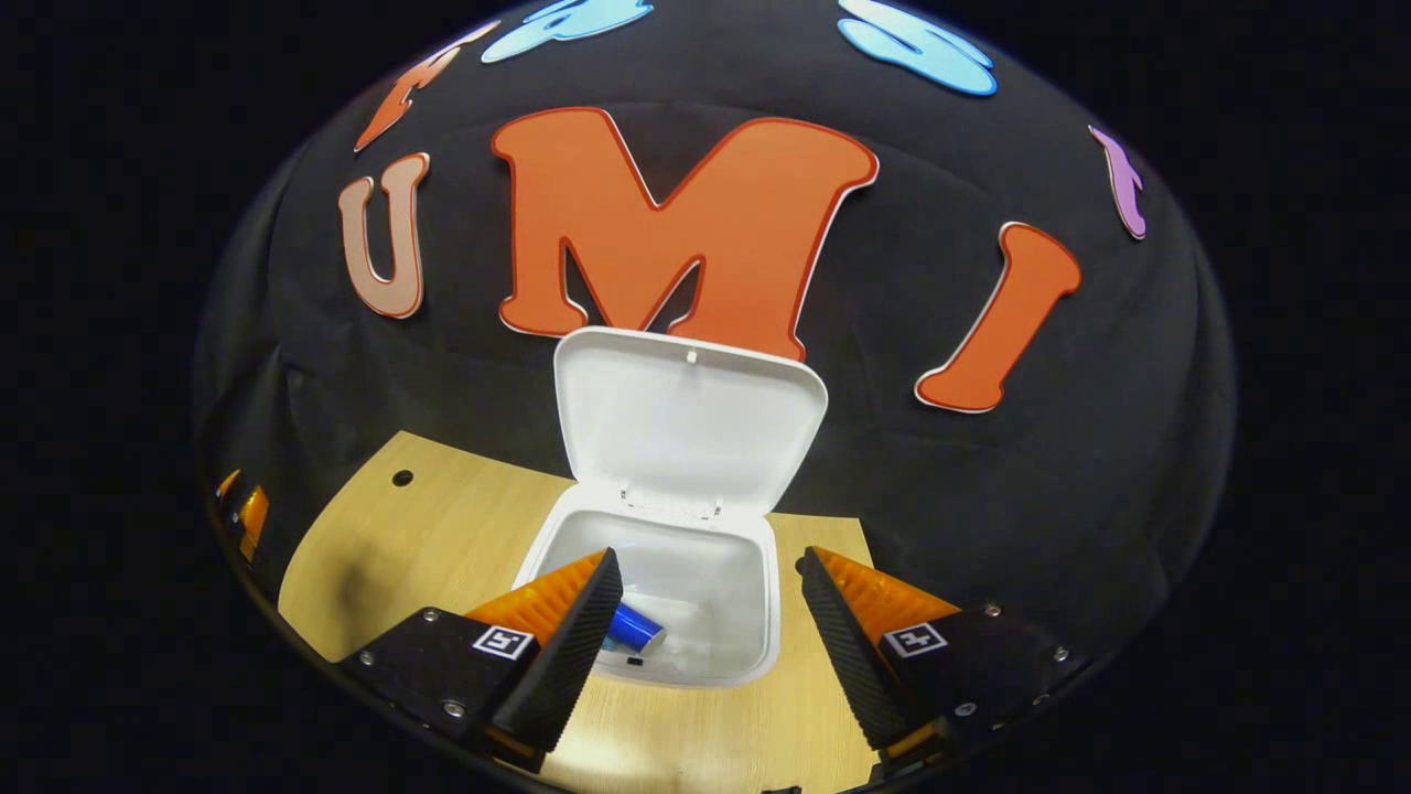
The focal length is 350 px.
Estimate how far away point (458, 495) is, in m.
0.537
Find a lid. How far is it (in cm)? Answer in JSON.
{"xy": [688, 415], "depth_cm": 24.5}
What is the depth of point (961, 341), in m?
0.320
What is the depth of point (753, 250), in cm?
27.7
